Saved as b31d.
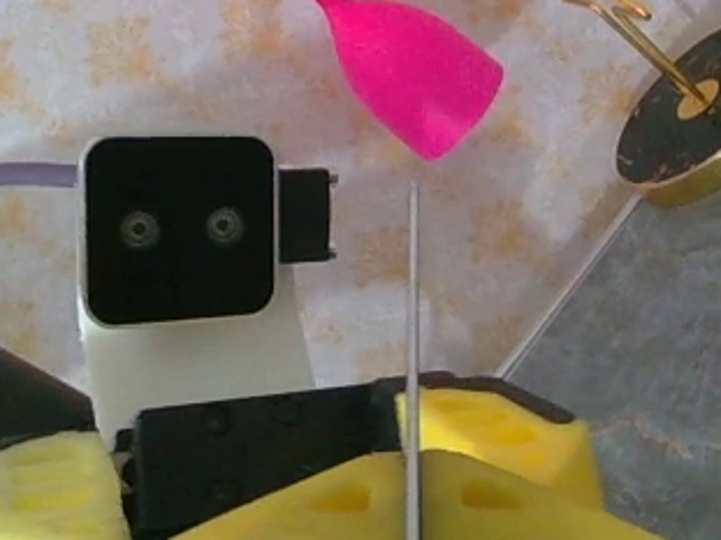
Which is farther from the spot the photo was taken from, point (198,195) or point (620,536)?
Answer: point (198,195)
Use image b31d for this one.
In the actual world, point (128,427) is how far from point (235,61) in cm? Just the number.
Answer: 49.1
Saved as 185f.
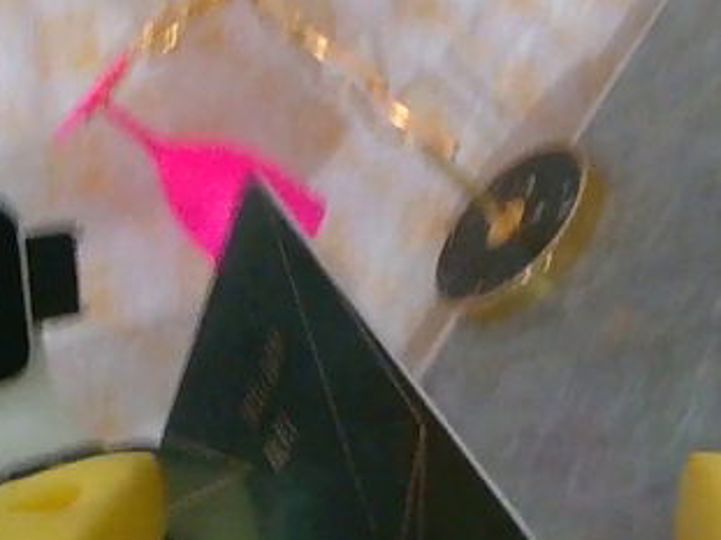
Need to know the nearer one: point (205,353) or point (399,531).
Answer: point (399,531)
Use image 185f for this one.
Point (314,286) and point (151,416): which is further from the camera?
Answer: point (151,416)
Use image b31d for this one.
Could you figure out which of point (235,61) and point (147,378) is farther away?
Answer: point (235,61)
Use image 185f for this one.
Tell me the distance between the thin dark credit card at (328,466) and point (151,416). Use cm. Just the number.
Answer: 64.4
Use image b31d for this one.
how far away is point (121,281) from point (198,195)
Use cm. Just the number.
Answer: 2.4
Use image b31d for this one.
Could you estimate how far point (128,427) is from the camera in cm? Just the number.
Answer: 20.4
